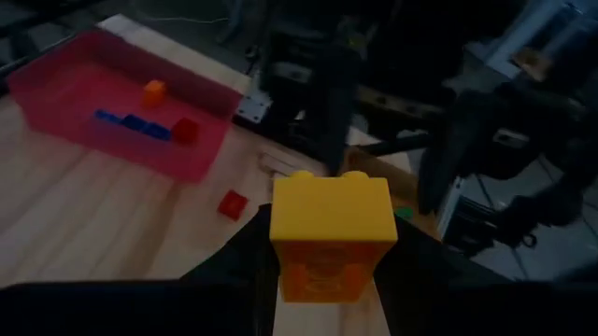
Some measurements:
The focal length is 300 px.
Am I, at my fingertips, closer than 2 cm to the yellow studded brick at column 329, row 234?
no
